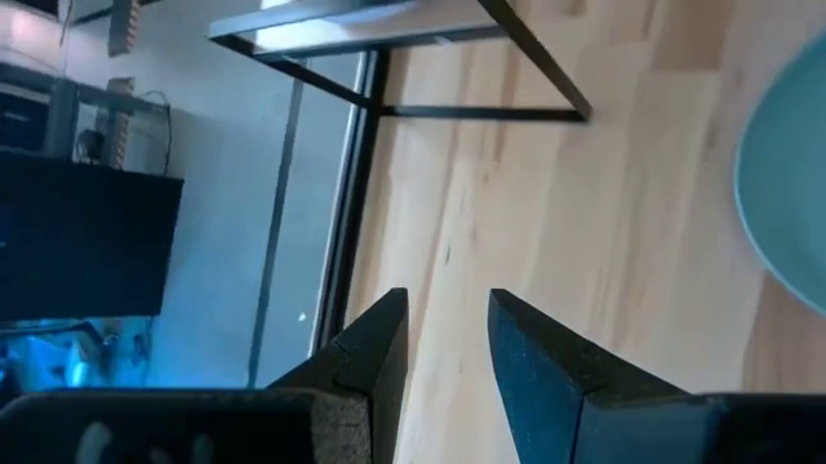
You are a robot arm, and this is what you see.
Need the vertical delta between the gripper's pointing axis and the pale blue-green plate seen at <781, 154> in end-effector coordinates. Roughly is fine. Up by 19mm
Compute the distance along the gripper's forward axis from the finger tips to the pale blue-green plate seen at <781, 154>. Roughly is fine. 138mm
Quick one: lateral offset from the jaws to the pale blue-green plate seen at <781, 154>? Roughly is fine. Right by 194mm
